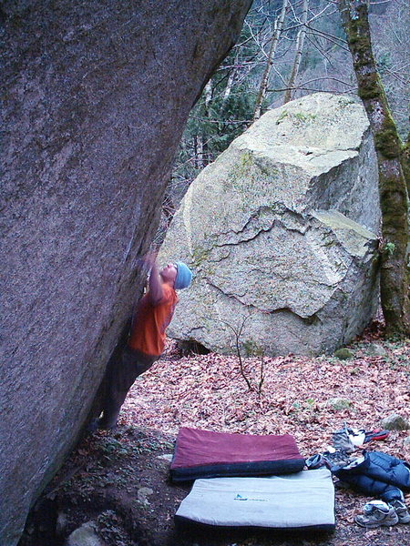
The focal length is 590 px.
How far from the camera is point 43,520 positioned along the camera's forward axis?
4.34 metres

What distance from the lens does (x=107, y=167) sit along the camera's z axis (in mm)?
3004

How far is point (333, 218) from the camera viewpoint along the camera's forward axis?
944 cm

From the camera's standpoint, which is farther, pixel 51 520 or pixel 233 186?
pixel 233 186

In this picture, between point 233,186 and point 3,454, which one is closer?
point 3,454

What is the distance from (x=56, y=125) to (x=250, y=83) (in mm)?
15237

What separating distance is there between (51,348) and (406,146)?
28.7 ft

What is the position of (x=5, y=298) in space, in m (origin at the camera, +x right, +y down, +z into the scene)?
(-0.86, 0.11, 2.54)

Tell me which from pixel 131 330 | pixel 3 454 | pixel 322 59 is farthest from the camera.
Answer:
pixel 322 59

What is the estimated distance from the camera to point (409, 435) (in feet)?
18.8

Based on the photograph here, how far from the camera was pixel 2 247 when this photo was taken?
2.48 metres

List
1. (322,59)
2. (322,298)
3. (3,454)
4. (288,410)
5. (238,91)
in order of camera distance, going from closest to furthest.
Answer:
(3,454) < (288,410) < (322,298) < (238,91) < (322,59)

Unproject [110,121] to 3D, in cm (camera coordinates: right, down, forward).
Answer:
(-47, -76, 293)

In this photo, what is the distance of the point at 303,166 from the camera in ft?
30.8

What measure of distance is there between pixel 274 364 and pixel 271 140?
392 centimetres

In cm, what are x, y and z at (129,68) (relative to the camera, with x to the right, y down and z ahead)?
(-38, -103, 295)

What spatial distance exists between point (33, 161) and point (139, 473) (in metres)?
3.20

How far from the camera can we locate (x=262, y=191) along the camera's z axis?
9531 mm

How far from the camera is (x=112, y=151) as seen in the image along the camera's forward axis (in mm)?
3004

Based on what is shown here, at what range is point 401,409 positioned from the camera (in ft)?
21.4

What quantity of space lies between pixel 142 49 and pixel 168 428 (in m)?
4.72

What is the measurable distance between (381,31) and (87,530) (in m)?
22.3

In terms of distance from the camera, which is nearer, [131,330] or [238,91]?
[131,330]
